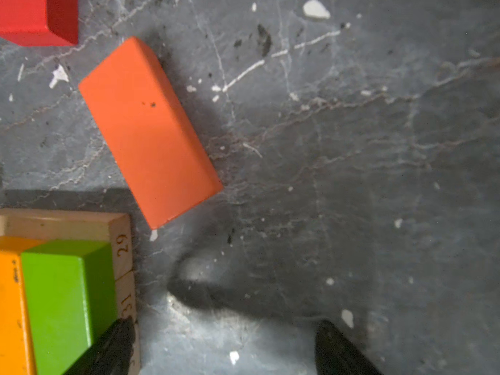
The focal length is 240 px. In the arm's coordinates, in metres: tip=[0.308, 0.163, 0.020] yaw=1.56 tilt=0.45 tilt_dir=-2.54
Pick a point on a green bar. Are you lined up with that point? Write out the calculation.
Green bar: pixel (67, 267)
Where the gripper would land: (227, 314)
Gap right in the image ≈ -0.053 m
Gap up in the image ≈ 0.024 m
Image right, in the arm's axes = (cos(yaw), sin(yaw)) = (cos(1.56), sin(1.56)) = (0.011, 1.000)
Image up, in the arm's axes = (-sin(yaw), cos(yaw)) = (-1.000, 0.011)
Move = gap right * image right + gap up * image up = -0.053 * (0.011, 1.000) + 0.024 * (-1.000, 0.011) = (-0.025, -0.053) m
New position = tip + move = (0.308, 0.163) + (-0.025, -0.053) = (0.283, 0.110) m
Length of the move = sqrt((-0.025)^2 + (-0.053)^2) = 0.059 m
Lined up (within 0.02 m)? 0.059 >= 0.02, so no
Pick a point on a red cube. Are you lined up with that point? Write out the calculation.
Red cube: pixel (32, 1)
Where the gripper would land: (227, 314)
Gap right in the image ≈ -0.071 m
Gap up in the image ≈ 0.117 m
Image right, in the arm's axes = (cos(yaw), sin(yaw)) = (cos(1.56), sin(1.56)) = (0.011, 1.000)
Image up, in the arm's axes = (-sin(yaw), cos(yaw)) = (-1.000, 0.011)
Move = gap right * image right + gap up * image up = -0.071 * (0.011, 1.000) + 0.117 * (-1.000, 0.011) = (-0.118, -0.070) m
New position = tip + move = (0.308, 0.163) + (-0.118, -0.070) = (0.190, 0.093) m
Length of the move = sqrt((-0.118)^2 + (-0.070)^2) = 0.137 m
Lined up (within 0.02 m)? 0.137 >= 0.02, so no
